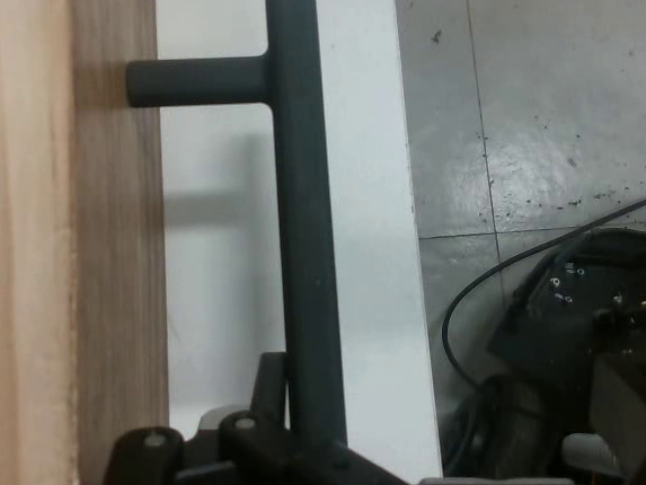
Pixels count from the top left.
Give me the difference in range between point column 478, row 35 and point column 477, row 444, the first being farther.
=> roughly 24.2 cm
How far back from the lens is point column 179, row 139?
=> roughly 26.8 cm
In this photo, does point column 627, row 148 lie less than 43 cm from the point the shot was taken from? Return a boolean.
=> false
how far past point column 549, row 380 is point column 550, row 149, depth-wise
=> roughly 20.4 cm
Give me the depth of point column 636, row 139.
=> roughly 90.0 cm
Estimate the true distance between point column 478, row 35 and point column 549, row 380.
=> roughly 47.4 cm
